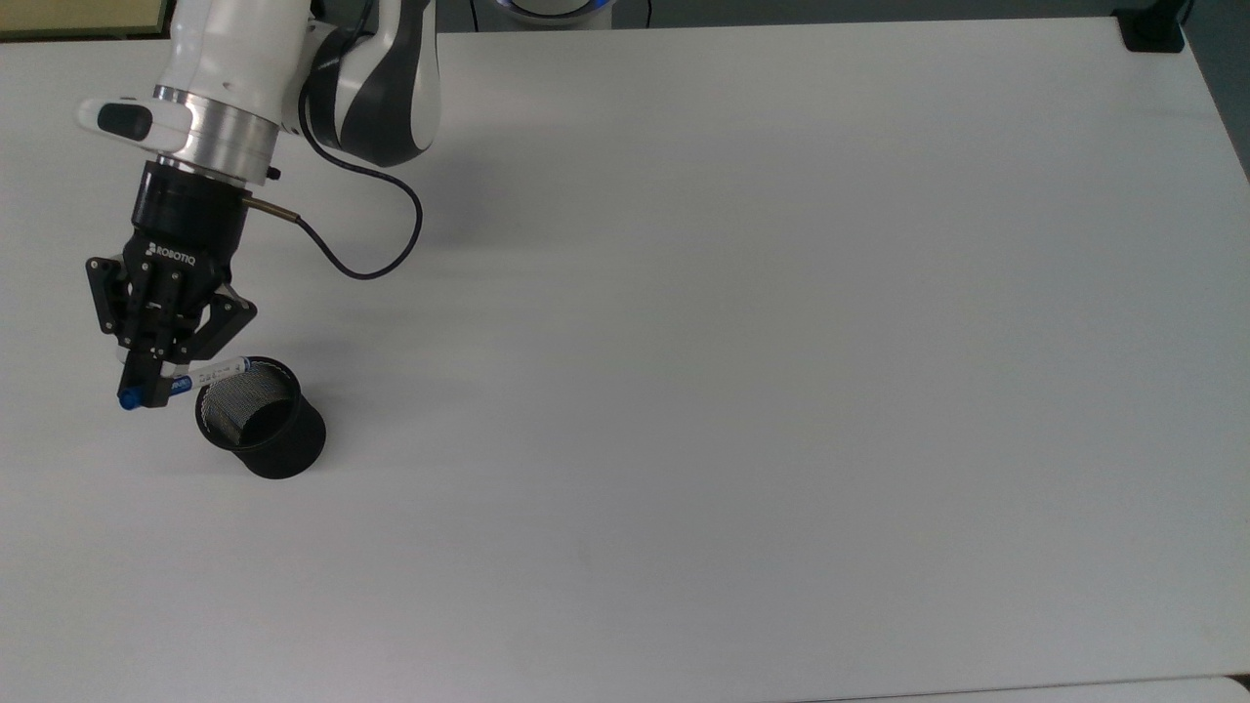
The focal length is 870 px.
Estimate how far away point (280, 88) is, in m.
0.651
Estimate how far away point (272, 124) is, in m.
0.648
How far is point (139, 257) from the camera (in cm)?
64.7
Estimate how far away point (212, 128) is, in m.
0.613
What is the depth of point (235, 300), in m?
0.634
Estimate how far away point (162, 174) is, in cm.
61.7
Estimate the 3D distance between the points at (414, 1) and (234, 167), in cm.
19.3
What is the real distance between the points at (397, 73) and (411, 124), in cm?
4.1
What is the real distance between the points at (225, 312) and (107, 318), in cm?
9.5
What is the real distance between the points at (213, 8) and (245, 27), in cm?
2.4
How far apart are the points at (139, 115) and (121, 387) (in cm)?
20.0
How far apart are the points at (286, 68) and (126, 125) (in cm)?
11.7
